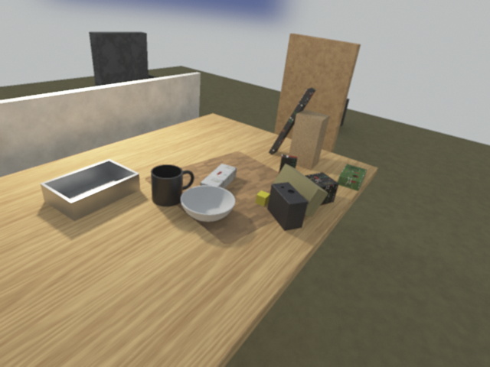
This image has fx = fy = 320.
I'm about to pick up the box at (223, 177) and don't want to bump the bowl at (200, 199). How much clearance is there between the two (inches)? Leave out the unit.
0.7
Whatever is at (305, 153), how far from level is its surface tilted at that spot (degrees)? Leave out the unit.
90
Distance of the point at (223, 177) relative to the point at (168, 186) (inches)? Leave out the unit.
6.9
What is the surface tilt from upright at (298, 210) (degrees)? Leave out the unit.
0
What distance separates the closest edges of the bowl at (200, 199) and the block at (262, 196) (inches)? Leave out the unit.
2.9
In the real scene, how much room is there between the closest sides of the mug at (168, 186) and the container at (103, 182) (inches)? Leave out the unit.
1.7
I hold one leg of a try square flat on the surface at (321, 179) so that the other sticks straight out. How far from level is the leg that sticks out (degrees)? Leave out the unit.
90
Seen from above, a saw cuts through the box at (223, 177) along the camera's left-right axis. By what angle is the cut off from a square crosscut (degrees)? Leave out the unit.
18
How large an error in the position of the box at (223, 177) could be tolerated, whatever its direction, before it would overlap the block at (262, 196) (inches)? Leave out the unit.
3.9
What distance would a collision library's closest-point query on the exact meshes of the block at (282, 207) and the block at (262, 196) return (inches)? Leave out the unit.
0.5
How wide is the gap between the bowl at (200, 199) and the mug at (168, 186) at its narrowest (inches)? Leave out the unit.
0.7
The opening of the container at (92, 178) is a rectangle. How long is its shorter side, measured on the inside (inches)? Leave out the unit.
4.2
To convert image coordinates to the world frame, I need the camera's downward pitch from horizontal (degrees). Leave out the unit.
29
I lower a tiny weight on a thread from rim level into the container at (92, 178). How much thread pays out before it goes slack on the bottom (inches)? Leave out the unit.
1.7
